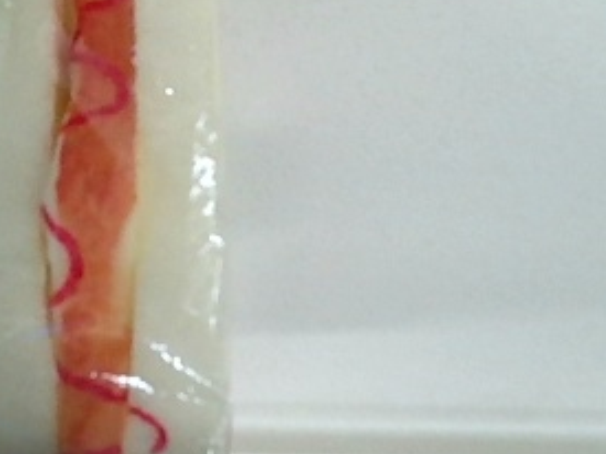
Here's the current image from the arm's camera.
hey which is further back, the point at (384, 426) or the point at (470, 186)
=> the point at (384, 426)
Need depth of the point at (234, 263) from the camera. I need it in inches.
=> 10.8 inches
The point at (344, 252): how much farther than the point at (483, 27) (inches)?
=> 1.5 inches
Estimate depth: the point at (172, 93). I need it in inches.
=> 4.2 inches
